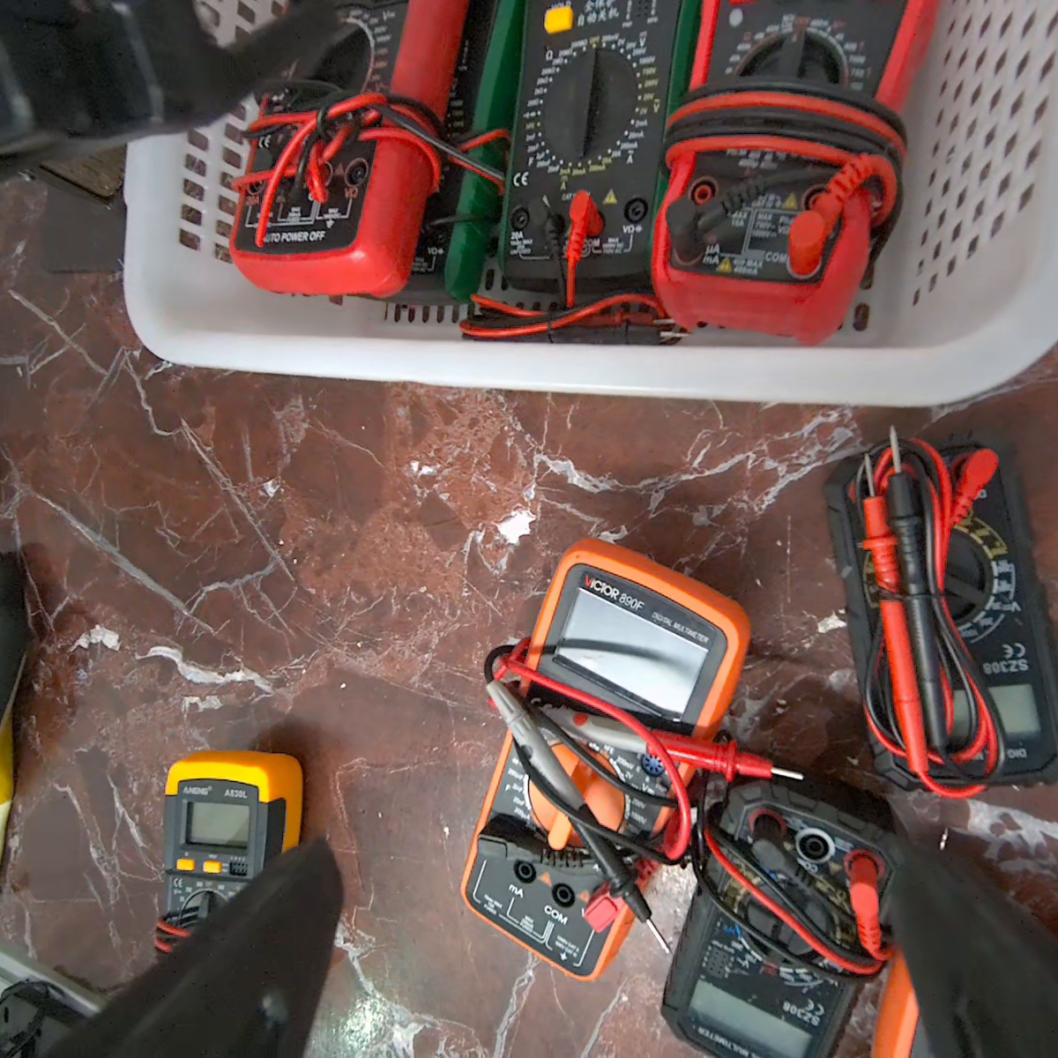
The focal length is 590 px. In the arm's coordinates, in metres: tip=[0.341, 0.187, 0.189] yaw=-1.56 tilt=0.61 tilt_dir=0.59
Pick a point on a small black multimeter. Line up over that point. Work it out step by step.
Small black multimeter: at (746, 1001)
Where the gripper would land: (760, 668)
Error right in the image ≈ -0.002 m
Error up in the image ≈ -0.115 m
Image right, in the arm's axes = (cos(yaw), sin(yaw)) = (cos(-1.56), sin(-1.56)) = (0.011, -1.000)
Image up, in the arm's axes = (-sin(yaw), cos(yaw)) = (1.000, 0.011)
Move = error right × image right + error up × image up = -0.002 × (0.011, -1.000) + (-0.115) × (1.000, 0.011) = (-0.115, 0.001) m
Target = tip + move = (0.341, 0.187) + (-0.115, 0.001) = (0.226, 0.188) m
Distance to move = √((-0.115)² + 0.001²) = 0.115 m
Lined up before the move (within 0.02 m)? 0.115 ≥ 0.02, so no
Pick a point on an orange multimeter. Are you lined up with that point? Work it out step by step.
Orange multimeter: at (640, 641)
Where the gripper would land: (760, 668)
Error right in the image ≈ -0.040 m
Error up in the image ≈ 0.015 m
Image right, in the arm's axes = (cos(yaw), sin(yaw)) = (cos(-1.56), sin(-1.56)) = (0.011, -1.000)
Image up, in the arm's axes = (-sin(yaw), cos(yaw)) = (1.000, 0.011)
Move = error right × image right + error up × image up = -0.040 × (0.011, -1.000) + 0.015 × (1.000, 0.011) = (0.015, 0.040) m
Target = tip + move = (0.341, 0.187) + (0.015, 0.040) = (0.356, 0.227) m
Distance to move = √(0.015² + 0.040²) = 0.043 m
Lined up (within 0.02 m)? 0.043 ≥ 0.02, so no
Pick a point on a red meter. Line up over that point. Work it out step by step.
Red meter: at (786, 137)
Where the gripper would land: (760, 668)
Error right in the image ≈ 0.018 m
Error up in the image ≈ 0.175 m
Image right, in the arm's axes = (cos(yaw), sin(yaw)) = (cos(-1.56), sin(-1.56)) = (0.011, -1.000)
Image up, in the arm's axes = (-sin(yaw), cos(yaw)) = (1.000, 0.011)
Move = error right × image right + error up × image up = 0.018 × (0.011, -1.000) + 0.175 × (1.000, 0.011) = (0.175, -0.016) m
Target = tip + move = (0.341, 0.187) + (0.175, -0.016) = (0.516, 0.171) m
Distance to move = √(0.175² + (-0.016)²) = 0.176 m
Lined up before the move (within 0.02 m)? 0.176 ≥ 0.02, so no
